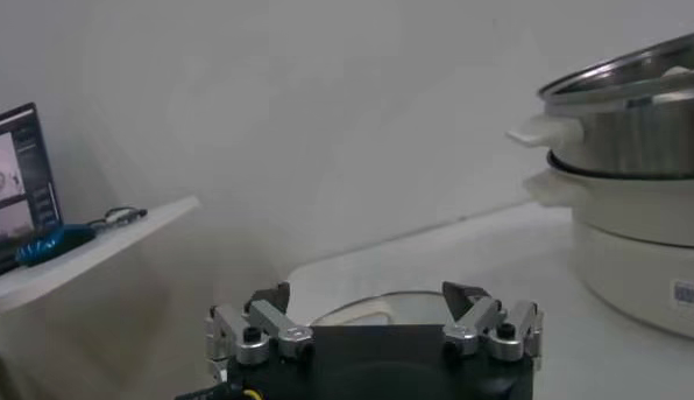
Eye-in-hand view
Input: Range to the spot at pixel (80,165)?
Output: 77.7 centimeters
Input: How much farther from the camera is the spot at pixel (79,46) than the lid at (355,308)?
Output: 18.4 centimeters
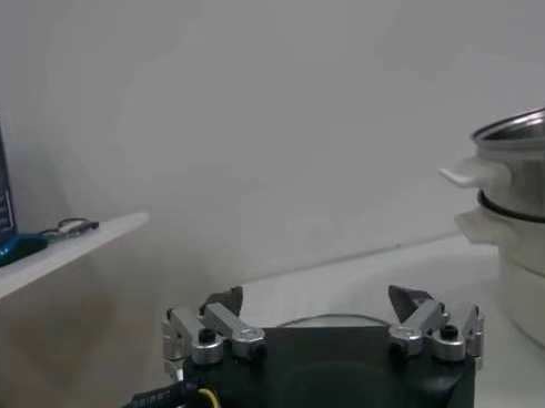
Input: Range to the spot at pixel (137,64)?
Output: 72.3 centimeters
